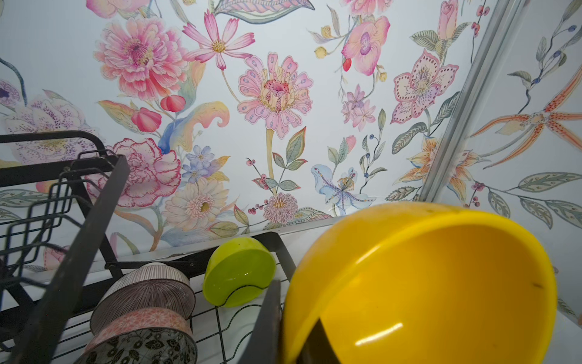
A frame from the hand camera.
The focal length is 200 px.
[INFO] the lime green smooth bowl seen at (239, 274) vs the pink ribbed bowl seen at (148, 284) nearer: pink ribbed bowl
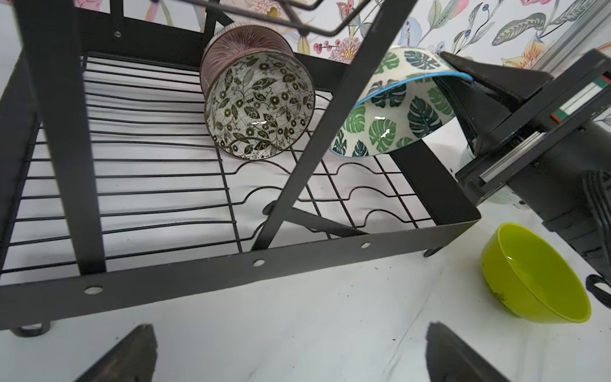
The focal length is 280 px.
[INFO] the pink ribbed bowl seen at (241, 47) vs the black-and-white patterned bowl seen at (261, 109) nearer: pink ribbed bowl
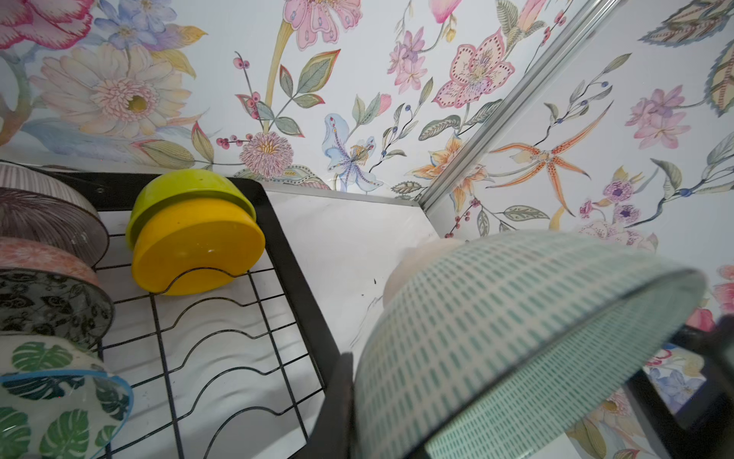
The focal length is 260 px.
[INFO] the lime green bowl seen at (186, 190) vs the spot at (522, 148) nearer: lime green bowl seen at (186, 190)
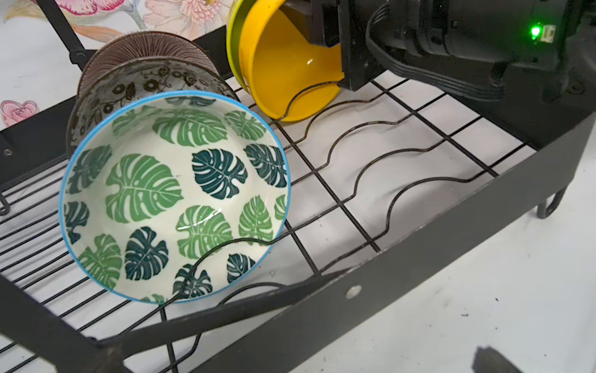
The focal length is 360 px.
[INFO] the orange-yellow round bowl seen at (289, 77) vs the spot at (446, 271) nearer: spot at (446, 271)
